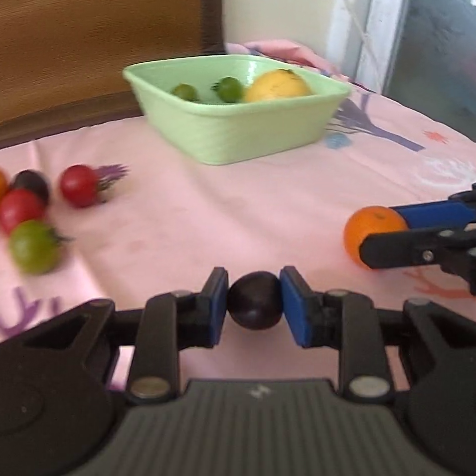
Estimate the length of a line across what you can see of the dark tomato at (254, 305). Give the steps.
Actual size ~ 2.3 cm
Edges: (254, 271), (254, 330)
Size in the image = 330 - 271 = 59 px
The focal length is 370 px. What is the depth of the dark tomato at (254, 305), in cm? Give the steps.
Depth = focal length * actual size / size in the image = 370 * 2.3 / 59 = 14.4 cm
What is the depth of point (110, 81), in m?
0.40
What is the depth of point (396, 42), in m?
0.56
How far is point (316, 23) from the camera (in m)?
0.61
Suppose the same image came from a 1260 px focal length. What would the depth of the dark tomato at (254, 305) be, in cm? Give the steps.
Depth = focal length * actual size / size in the image = 1260 * 2.3 / 59 = 49.1 cm
